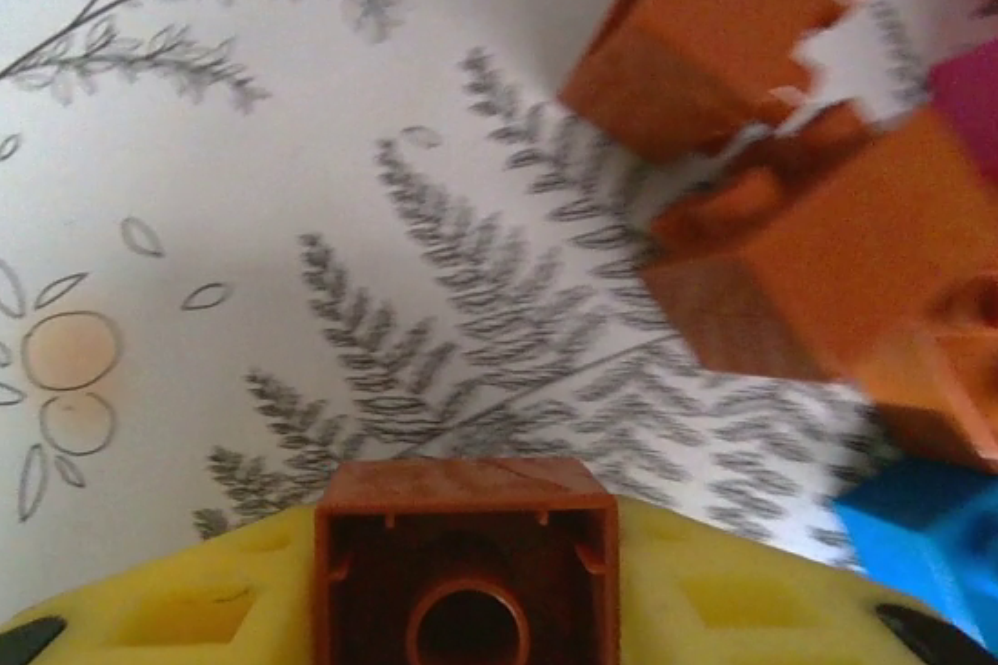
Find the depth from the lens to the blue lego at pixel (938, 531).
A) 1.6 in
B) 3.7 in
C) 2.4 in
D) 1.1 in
B
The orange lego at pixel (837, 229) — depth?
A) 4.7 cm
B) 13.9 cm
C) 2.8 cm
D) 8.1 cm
D
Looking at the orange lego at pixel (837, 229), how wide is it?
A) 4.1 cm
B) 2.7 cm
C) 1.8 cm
A
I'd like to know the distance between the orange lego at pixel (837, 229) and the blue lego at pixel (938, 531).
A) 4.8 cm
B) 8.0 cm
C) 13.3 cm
A
